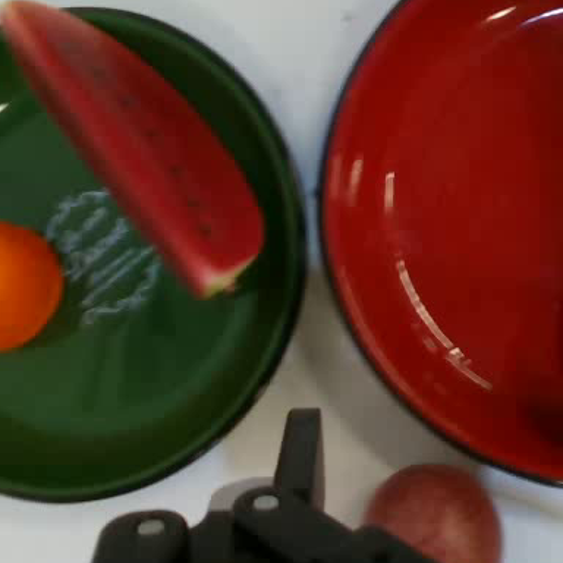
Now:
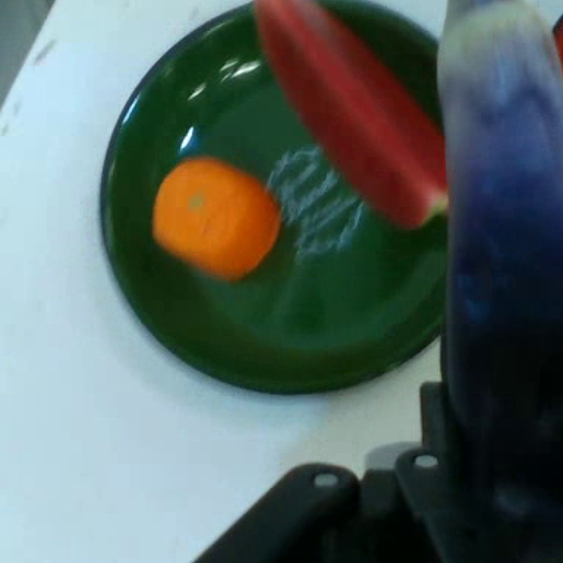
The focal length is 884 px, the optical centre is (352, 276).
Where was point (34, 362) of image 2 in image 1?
out of view
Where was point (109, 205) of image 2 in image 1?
out of view
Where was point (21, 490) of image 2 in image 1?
out of view
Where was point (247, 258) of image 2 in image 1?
[18, 329]
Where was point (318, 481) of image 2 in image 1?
on the gripper
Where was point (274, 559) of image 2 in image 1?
on the gripper
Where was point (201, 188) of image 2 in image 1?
out of view
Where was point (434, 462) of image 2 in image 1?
on the gripper
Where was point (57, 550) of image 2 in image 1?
out of view
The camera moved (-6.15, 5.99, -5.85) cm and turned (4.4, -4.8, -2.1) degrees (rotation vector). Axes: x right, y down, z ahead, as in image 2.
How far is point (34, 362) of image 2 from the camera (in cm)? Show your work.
Match in image 1: out of view, so can't triangulate
Depth ~ 52.2 cm
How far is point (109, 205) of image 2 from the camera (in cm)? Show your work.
Match in image 1: out of view, so can't triangulate
Depth ~ 49.6 cm
